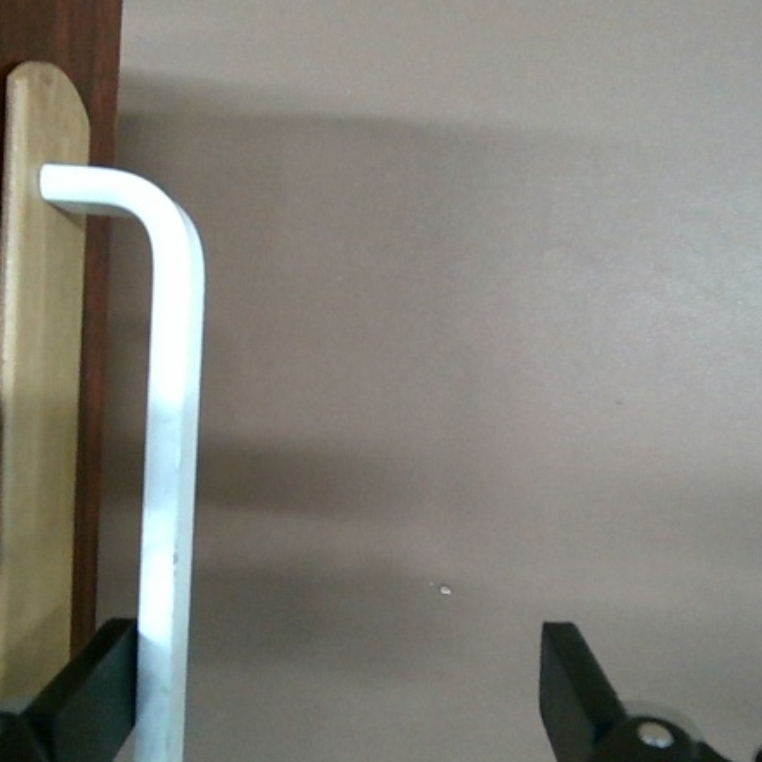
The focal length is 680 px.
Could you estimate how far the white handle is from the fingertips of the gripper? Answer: 121 millimeters
